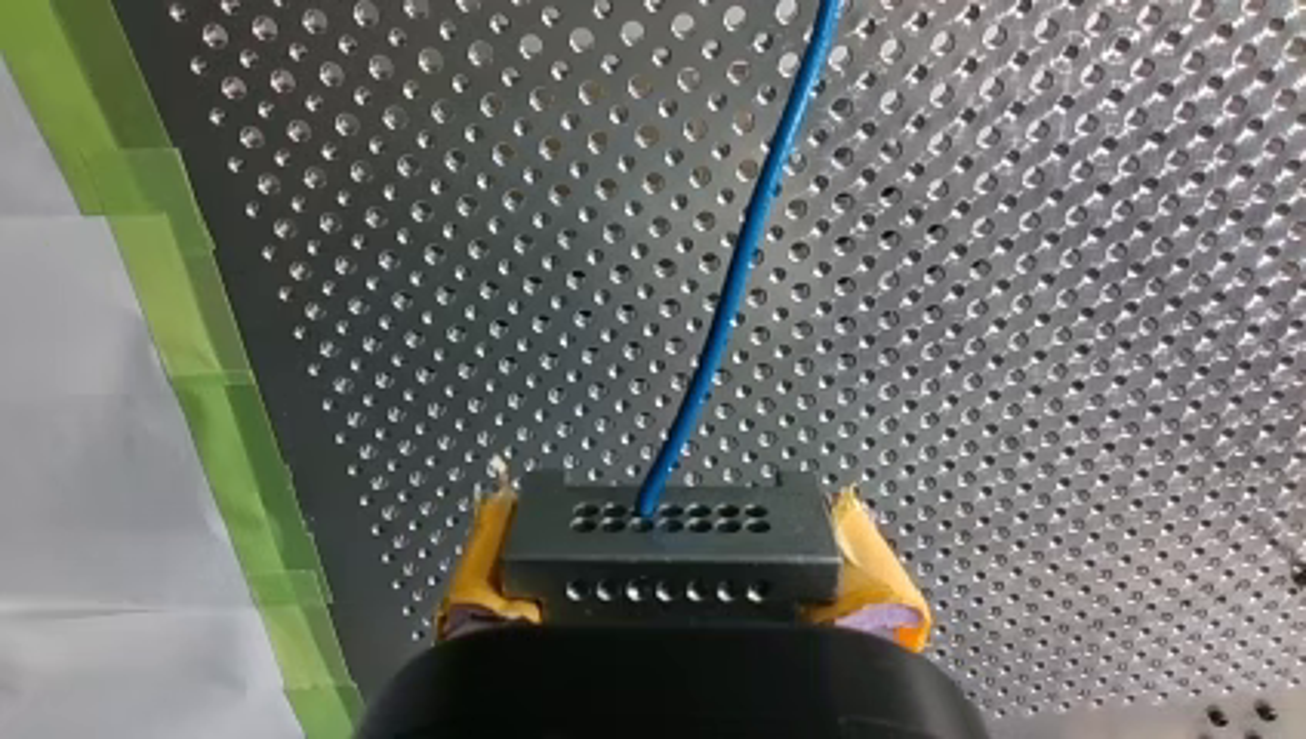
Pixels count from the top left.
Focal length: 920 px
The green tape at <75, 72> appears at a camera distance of 0.365 metres.
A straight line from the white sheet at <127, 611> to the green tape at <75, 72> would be 0.312 metres long.
